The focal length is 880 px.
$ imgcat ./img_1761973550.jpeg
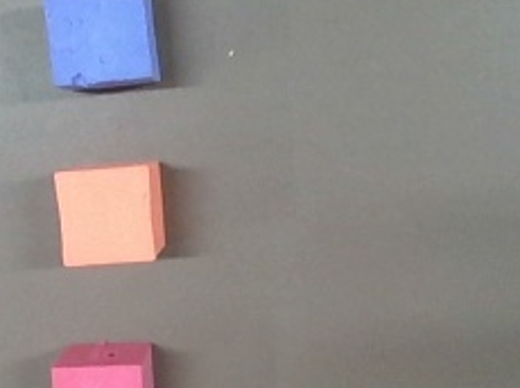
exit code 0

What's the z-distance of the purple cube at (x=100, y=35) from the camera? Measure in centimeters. approximately 53.1 centimeters
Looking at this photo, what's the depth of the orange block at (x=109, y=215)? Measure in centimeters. approximately 55.1 centimeters
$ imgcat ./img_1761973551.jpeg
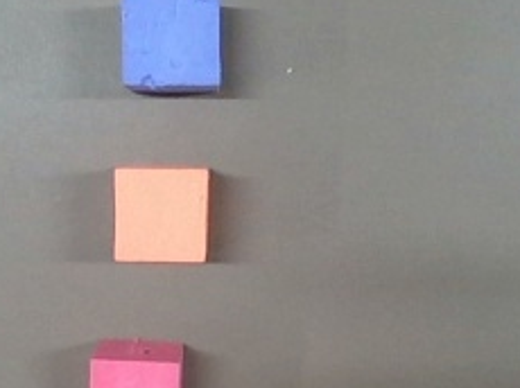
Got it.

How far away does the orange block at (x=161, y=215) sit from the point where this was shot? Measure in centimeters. approximately 56.6 centimeters
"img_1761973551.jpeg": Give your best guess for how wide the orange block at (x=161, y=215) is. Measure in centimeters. approximately 6.1 centimeters
